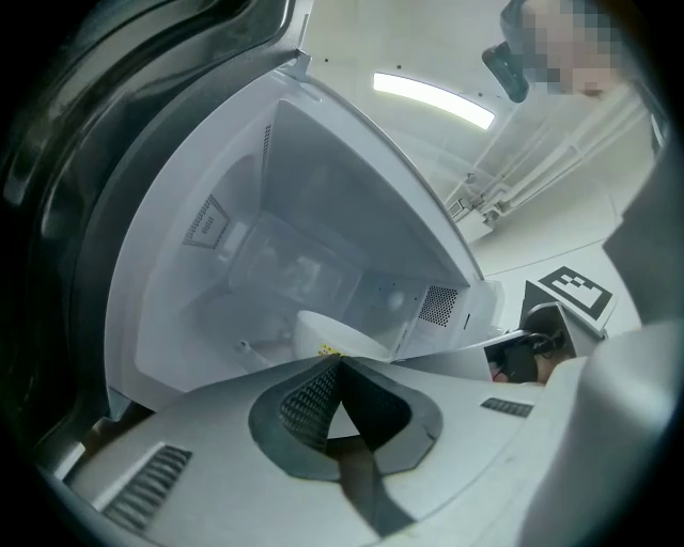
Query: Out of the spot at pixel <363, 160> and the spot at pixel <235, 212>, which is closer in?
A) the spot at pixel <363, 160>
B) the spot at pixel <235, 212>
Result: A
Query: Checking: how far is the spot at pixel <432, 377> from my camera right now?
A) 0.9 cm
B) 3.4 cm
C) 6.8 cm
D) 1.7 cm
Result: C
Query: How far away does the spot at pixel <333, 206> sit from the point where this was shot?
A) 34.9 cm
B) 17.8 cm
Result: B
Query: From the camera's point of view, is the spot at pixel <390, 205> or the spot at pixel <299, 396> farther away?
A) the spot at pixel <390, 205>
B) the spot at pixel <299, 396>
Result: A
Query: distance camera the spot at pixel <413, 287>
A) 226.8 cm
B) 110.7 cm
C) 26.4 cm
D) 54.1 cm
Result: C
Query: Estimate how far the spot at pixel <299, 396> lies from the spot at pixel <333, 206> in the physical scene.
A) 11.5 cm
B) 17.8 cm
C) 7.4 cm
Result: B
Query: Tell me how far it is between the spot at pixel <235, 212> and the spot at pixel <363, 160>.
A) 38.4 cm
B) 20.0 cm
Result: B
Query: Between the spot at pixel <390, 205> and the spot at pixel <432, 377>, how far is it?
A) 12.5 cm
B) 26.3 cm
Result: A
